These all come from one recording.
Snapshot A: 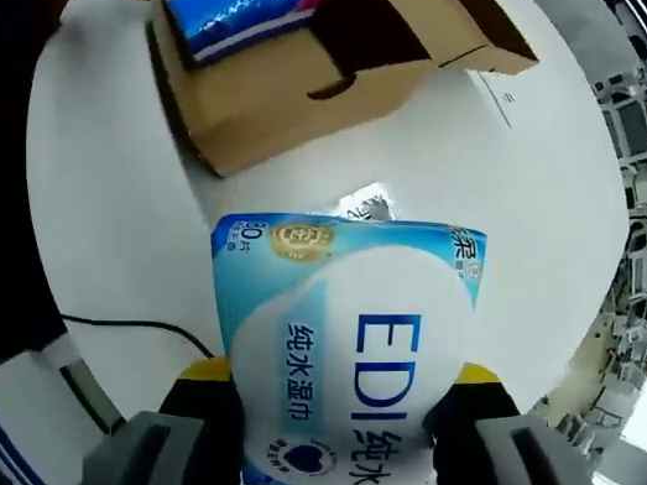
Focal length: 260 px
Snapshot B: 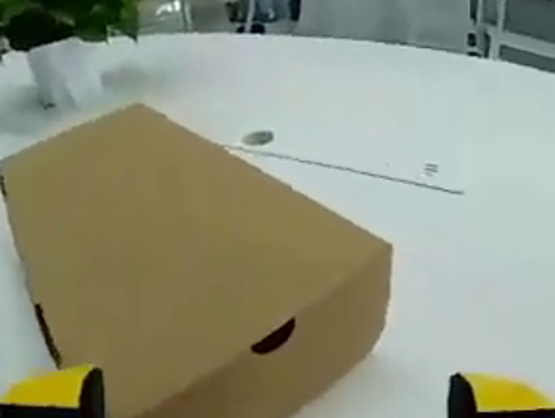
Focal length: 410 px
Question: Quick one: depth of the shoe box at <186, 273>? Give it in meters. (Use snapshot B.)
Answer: 0.184

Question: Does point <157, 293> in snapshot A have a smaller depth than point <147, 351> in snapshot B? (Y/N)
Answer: N

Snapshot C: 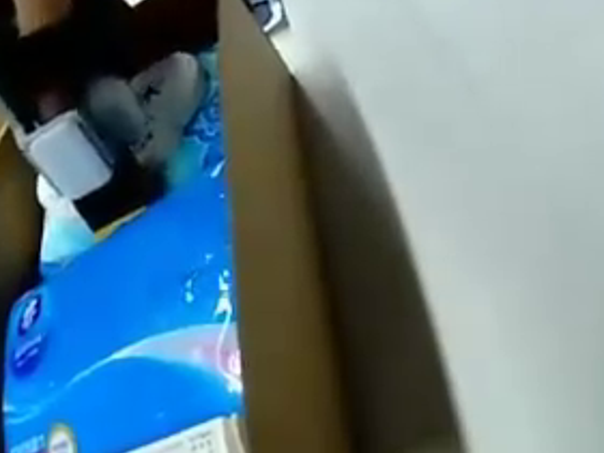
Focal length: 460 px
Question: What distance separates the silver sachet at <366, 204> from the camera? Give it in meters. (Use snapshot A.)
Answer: 0.210

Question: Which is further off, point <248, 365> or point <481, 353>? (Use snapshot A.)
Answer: point <481, 353>

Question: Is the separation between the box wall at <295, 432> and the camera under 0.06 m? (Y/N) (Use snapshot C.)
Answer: N

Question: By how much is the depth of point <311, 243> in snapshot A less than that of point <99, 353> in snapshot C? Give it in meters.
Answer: 0.068

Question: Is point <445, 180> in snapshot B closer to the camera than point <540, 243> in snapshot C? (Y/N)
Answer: N

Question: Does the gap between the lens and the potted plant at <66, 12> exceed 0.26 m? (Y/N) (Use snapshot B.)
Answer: Y

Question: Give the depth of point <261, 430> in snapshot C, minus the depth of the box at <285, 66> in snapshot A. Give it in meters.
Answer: -0.114

